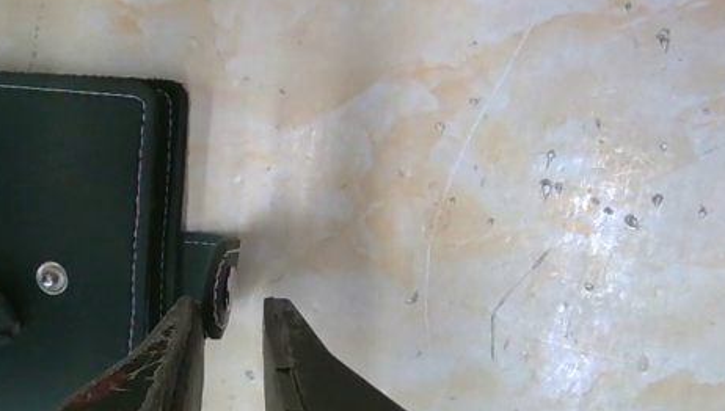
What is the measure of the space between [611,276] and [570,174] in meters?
0.027

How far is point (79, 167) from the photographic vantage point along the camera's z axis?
16.5 cm

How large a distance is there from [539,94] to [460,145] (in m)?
0.021

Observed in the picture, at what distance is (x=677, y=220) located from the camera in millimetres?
173

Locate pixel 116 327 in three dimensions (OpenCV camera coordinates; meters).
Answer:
(-0.064, 0.032, 0.169)

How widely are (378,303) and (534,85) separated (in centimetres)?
6.6

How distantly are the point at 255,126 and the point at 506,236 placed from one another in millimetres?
70

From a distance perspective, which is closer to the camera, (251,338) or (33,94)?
(33,94)

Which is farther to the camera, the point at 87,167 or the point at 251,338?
the point at 251,338

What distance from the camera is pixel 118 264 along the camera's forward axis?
0.167 metres

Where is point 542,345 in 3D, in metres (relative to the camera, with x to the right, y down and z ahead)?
(0.044, 0.035, 0.179)

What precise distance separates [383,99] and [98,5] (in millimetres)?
82

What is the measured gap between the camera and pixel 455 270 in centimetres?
17.9

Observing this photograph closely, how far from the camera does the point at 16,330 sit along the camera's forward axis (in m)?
0.168

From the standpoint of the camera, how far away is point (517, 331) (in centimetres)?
17.9

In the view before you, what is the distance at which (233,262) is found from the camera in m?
0.182

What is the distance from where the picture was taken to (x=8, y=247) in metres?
0.169

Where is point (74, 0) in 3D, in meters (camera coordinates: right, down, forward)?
(-0.079, -0.056, 0.177)

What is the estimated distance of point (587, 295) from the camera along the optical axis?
6.96 inches

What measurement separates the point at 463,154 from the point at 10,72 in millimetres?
119
